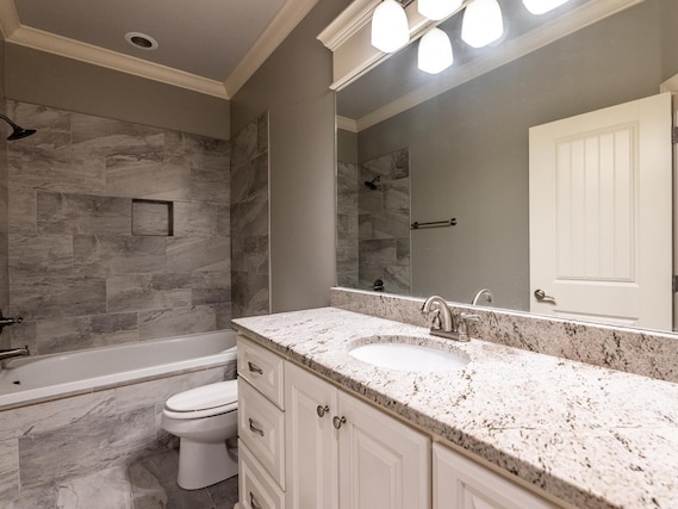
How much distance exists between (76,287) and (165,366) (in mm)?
1045

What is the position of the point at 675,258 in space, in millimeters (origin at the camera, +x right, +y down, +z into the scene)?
(815, 9, 785)

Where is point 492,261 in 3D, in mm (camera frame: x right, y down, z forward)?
(556, 26, 1197)

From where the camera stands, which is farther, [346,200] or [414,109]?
[346,200]

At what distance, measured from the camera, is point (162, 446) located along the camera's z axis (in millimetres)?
2061

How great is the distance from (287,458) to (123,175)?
2.55m

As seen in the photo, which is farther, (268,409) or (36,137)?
(36,137)

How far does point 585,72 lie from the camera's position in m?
0.95

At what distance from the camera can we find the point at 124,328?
271cm

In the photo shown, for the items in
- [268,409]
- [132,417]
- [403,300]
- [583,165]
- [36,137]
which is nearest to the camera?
[583,165]

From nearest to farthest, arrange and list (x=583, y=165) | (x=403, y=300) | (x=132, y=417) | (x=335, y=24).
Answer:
1. (x=583, y=165)
2. (x=403, y=300)
3. (x=335, y=24)
4. (x=132, y=417)

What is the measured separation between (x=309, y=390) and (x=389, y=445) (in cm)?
32

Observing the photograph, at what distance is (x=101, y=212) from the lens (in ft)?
8.62

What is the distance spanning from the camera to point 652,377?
0.73 m

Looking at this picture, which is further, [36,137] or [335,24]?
[36,137]

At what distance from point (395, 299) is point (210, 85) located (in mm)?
2643

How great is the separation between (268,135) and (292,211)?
2.14ft

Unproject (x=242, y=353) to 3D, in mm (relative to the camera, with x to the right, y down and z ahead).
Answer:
(-383, 395, 1366)

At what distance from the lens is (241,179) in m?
2.91

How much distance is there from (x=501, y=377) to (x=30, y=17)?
10.5 ft

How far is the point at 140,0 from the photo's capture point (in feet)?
6.59

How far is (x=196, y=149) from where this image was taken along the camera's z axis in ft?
9.88

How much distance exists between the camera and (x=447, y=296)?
4.26 ft
